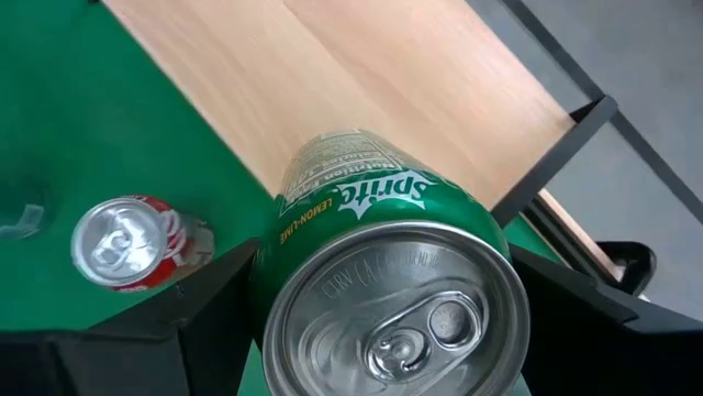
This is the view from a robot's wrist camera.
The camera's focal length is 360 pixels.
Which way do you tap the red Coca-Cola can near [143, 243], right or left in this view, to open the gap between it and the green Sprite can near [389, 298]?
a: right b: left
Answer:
b
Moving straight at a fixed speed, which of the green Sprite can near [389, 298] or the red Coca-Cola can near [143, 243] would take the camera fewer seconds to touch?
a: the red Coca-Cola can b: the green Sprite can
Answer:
b
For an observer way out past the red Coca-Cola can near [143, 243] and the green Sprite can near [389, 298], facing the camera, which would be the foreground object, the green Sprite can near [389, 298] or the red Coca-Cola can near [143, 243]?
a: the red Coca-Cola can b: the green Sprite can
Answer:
a
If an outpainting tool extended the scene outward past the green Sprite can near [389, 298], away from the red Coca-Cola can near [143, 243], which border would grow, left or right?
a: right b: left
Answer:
a
